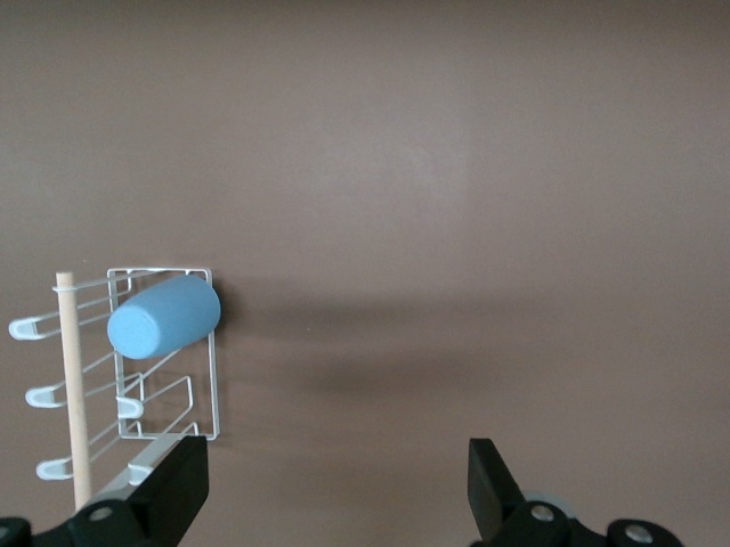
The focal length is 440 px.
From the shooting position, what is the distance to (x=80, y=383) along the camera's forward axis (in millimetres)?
413

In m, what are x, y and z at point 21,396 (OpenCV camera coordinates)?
(-0.477, 0.161, 0.601)

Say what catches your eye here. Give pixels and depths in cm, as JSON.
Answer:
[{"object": "rack", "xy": [213, 377], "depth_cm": 57.3}, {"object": "cup", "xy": [162, 319], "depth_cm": 42.8}, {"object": "wooden dowel", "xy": [76, 389], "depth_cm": 41.0}]

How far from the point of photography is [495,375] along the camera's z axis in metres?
0.552

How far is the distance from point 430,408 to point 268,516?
26.9 centimetres

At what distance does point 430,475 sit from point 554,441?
165mm

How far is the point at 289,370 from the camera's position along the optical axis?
0.568 metres

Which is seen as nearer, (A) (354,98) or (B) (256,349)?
(A) (354,98)

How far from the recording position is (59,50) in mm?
534

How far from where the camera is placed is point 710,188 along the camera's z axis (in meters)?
0.508

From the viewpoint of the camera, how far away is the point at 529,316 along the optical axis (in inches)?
21.26

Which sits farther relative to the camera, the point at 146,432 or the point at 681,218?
the point at 146,432

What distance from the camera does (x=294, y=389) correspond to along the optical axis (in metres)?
0.571

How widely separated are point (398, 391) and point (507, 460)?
0.167 metres

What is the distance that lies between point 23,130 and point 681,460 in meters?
0.926

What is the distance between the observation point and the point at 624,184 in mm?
514

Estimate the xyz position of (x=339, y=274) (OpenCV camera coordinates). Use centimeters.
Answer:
(-3.6, -0.6, 54.8)
